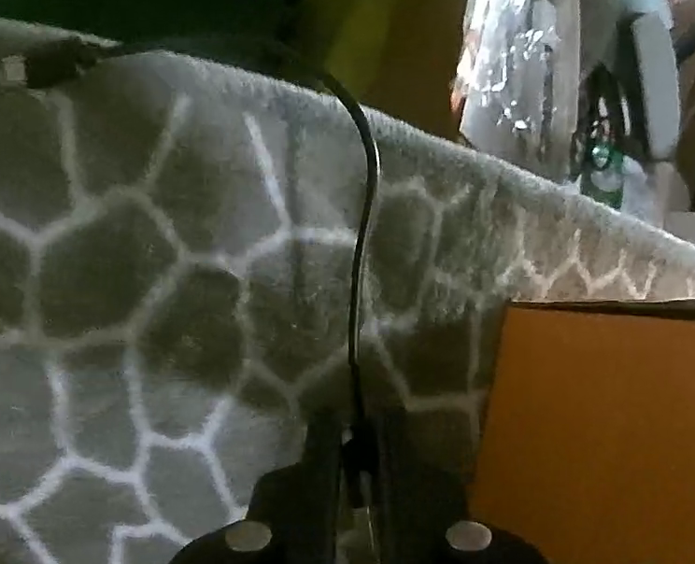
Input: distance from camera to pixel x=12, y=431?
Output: I'd say 11.0 centimeters.
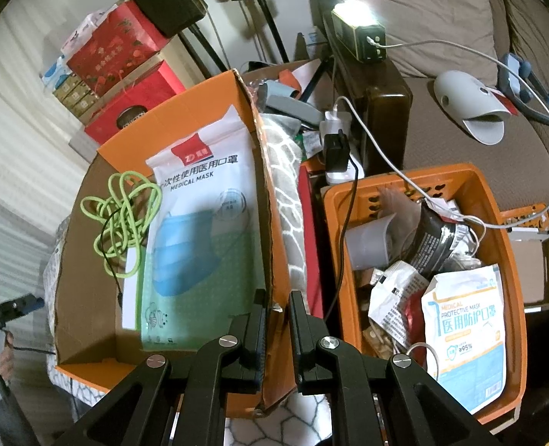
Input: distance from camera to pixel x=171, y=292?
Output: I'd say 20.4 centimeters.
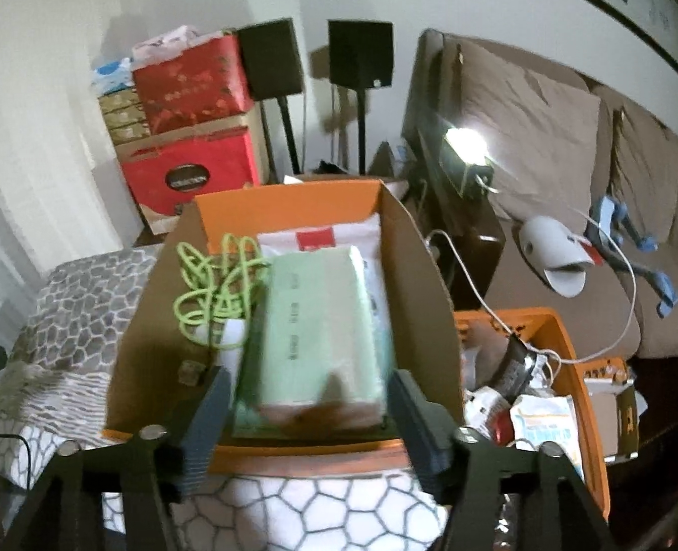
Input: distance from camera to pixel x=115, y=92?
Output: I'd say 54.7 centimeters.
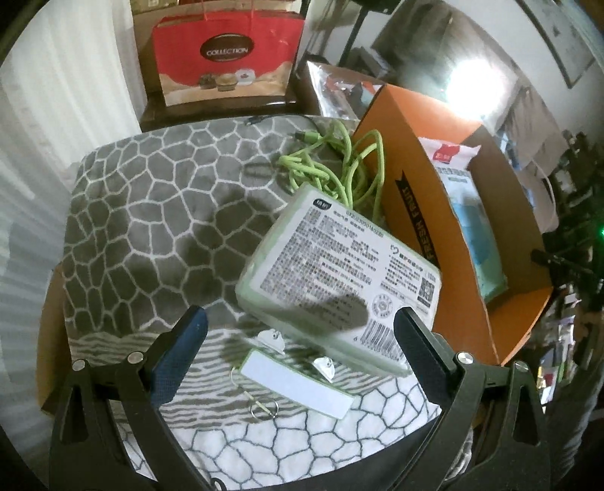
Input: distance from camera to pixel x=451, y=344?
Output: I'd say 16.4 centimeters.
